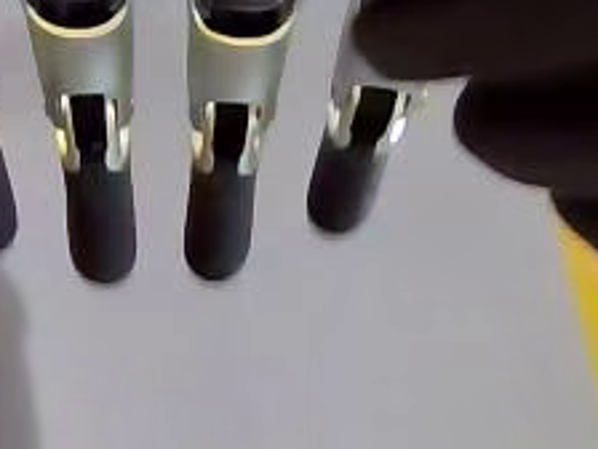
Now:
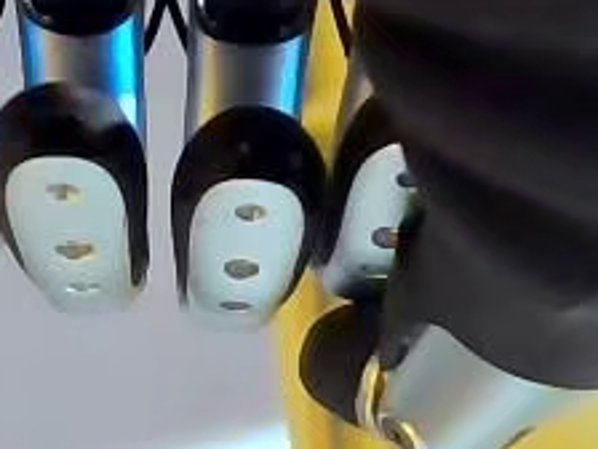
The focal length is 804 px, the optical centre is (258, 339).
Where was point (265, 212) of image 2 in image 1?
moved
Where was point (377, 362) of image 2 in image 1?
on the gripper
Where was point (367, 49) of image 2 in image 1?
on the gripper
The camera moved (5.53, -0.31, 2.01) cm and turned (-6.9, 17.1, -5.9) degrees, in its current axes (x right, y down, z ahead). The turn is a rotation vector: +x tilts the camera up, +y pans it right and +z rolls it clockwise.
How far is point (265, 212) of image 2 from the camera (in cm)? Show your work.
Same point in image 1: it moved, so can't triangulate
Depth by eye: about 10.5 cm
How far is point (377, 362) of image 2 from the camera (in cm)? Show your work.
Same point in image 1: it moves with the camera, so can't triangulate
Depth by eye: about 10.5 cm
